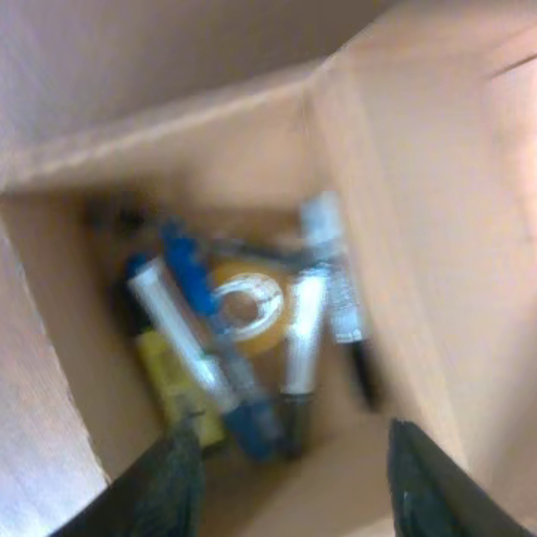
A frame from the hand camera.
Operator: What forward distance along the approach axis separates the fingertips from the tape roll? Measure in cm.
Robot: 18.1 centimeters
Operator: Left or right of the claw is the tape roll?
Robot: left
